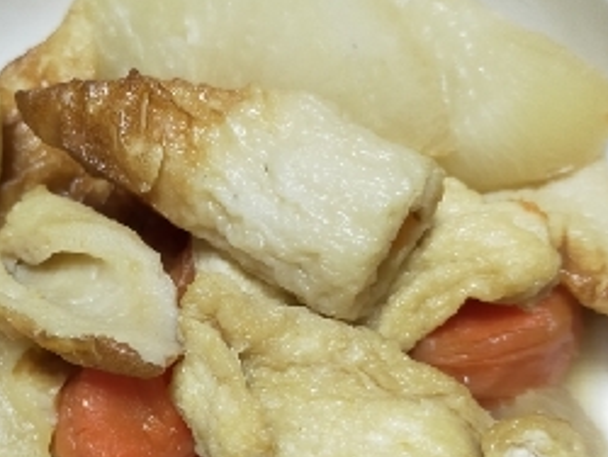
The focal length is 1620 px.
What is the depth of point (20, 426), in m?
0.213
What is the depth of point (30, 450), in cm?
21.2
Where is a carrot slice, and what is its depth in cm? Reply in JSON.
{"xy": [507, 346], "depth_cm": 22.1}
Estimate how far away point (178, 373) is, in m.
0.208
